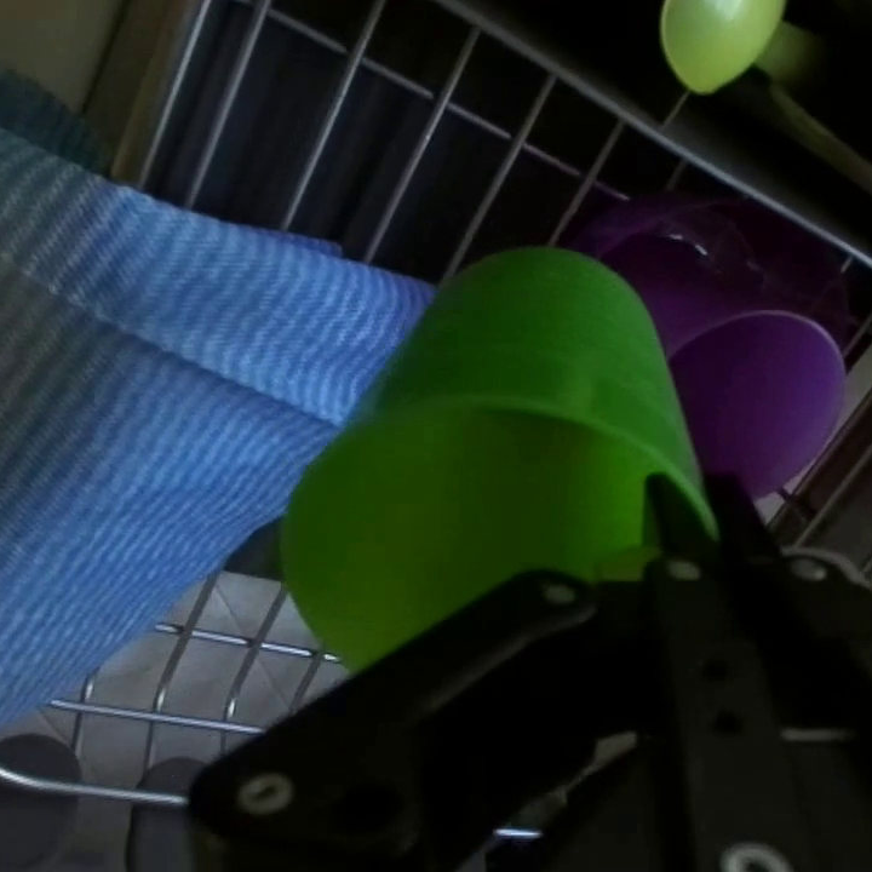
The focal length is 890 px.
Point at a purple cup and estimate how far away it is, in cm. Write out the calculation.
Location: (749, 409)
Edges: (670, 195), (822, 450)
Apparent size = √((822 - 670)² + (450 - 195)²) = 297 px
Real size ≈ 10.1 cm
Depth = focal length · real size / apparent size = 890 · 10.1 / 297 = 30.3 cm
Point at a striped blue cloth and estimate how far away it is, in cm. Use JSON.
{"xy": [76, 361], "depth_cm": 23.2}
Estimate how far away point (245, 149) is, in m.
0.292
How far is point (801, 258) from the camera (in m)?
0.350
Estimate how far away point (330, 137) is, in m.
0.298
